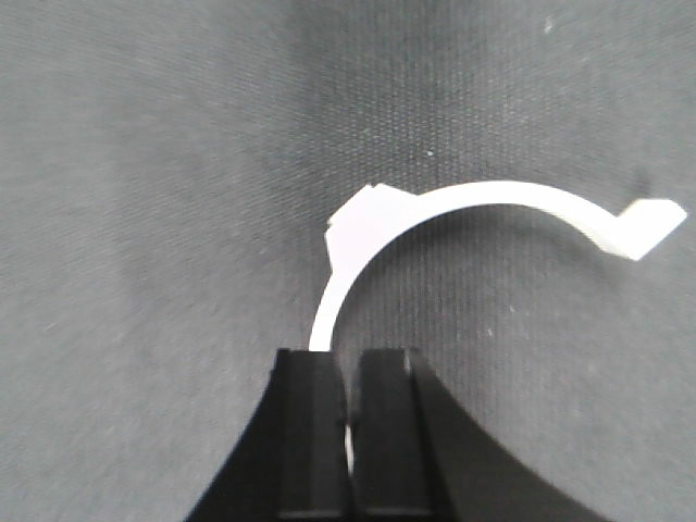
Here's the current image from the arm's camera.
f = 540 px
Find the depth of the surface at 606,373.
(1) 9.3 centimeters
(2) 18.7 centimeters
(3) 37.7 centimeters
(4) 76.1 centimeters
2
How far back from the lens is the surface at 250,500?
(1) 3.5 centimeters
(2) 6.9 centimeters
2
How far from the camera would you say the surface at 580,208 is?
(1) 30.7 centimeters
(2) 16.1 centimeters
2
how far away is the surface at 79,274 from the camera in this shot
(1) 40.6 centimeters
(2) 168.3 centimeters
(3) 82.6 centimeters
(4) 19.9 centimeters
4
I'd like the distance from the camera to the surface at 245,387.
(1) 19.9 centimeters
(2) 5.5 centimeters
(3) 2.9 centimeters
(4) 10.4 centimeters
1
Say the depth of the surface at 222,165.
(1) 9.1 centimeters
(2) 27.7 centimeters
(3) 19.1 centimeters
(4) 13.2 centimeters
3
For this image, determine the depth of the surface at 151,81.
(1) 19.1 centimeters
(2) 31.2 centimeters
1
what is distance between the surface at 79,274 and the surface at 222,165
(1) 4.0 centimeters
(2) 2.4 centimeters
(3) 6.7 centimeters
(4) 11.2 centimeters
3
